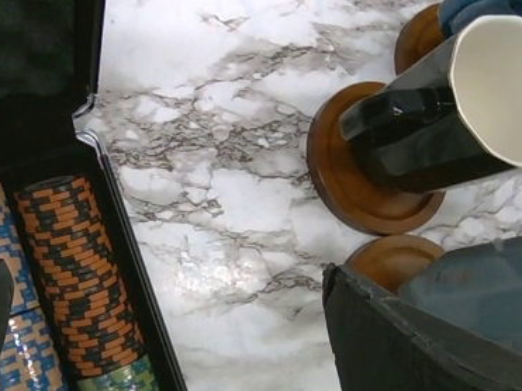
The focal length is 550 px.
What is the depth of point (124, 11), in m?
0.358
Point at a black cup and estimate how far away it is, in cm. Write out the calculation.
Location: (487, 104)
Opposite edges: (424, 56), (501, 170)
Size in the image = √((501 - 424)² + (170 - 56)²) = 138 px
Actual size ≈ 7.2 cm
Depth = focal length × actual size / size in the image = 550 × 7.2 / 138 = 28.7 cm
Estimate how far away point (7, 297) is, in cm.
14.7
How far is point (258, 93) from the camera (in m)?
0.375
